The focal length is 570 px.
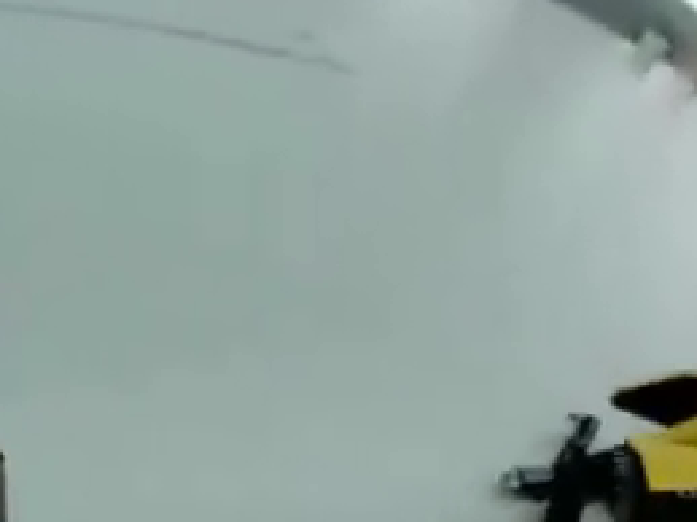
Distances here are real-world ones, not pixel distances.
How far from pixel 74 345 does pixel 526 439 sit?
7.91 inches

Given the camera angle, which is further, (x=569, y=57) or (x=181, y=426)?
(x=569, y=57)

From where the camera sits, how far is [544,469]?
233mm

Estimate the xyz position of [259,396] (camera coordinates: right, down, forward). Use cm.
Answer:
(-3.3, 5.1, 21.0)

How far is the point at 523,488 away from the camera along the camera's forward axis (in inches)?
8.95

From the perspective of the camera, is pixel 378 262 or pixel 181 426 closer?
pixel 181 426

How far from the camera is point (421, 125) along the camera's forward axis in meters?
0.406

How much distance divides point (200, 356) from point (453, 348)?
123 millimetres

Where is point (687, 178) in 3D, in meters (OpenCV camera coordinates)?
(0.458, -0.099, 0.666)

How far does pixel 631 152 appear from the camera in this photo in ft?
2.000

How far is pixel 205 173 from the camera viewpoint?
0.904 feet

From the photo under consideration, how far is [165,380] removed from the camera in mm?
196

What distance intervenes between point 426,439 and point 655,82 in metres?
1.121

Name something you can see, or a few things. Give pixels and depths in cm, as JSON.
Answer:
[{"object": "white desk", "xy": [267, 224], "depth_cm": 27.2}]

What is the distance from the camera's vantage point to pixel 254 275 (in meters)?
0.247

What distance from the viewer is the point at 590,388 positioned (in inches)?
11.73

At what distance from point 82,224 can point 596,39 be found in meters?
1.103

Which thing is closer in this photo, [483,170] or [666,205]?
[483,170]
